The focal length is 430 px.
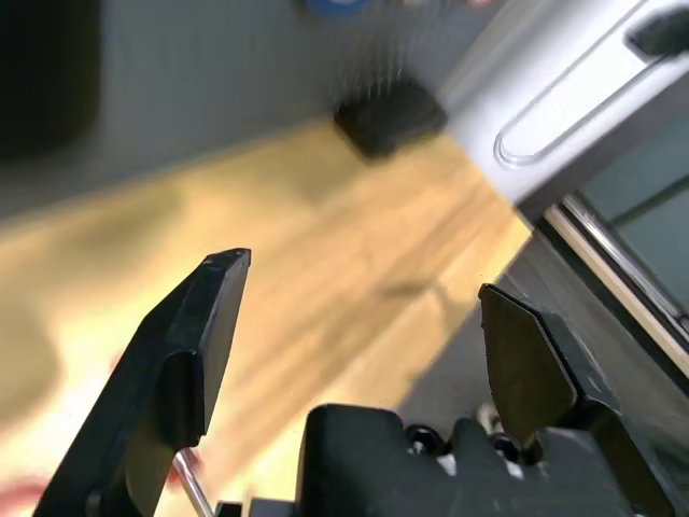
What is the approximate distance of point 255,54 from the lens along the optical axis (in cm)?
34.7

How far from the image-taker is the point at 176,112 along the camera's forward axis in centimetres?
32.4

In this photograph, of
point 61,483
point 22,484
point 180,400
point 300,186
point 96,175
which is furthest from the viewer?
point 300,186

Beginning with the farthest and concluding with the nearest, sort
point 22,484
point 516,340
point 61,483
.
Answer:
point 22,484 → point 516,340 → point 61,483

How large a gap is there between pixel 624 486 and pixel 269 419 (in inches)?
10.12

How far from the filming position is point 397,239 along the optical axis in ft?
1.424

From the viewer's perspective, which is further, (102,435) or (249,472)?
(249,472)

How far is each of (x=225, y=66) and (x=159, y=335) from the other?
11.95 inches

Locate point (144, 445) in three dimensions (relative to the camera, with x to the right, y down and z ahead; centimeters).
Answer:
(-3.1, 2.9, 6.8)

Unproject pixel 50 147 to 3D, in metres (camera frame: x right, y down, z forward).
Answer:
(-0.177, -0.071, 0.257)

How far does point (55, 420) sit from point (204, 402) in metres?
0.230

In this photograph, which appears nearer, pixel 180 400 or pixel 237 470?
pixel 180 400

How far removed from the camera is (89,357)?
0.907 ft

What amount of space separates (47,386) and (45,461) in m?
0.043

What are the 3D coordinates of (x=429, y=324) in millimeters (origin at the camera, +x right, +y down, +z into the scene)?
(80, 57, 392)

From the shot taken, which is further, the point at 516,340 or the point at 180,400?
the point at 516,340

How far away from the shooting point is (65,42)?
0.716 ft

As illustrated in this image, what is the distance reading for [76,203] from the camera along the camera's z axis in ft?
1.020

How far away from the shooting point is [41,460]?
9.46 inches

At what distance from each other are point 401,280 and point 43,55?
30.8 cm

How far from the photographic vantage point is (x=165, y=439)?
78 mm

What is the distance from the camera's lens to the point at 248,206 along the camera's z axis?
388 millimetres

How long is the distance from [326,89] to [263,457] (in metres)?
0.394
